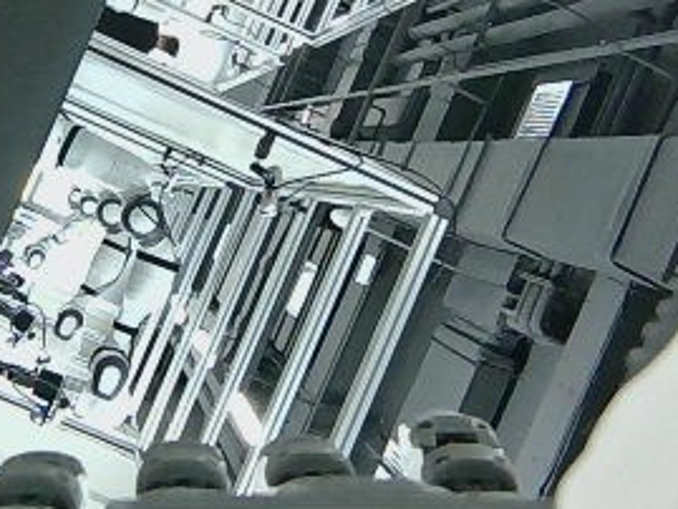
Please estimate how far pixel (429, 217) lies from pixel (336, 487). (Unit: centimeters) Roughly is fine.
227 cm
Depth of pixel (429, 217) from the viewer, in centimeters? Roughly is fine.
237 cm
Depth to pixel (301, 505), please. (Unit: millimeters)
105 mm
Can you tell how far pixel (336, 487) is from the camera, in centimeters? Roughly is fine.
11 cm
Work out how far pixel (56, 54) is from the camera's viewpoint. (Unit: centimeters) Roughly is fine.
67 cm
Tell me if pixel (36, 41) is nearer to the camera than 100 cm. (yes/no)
yes
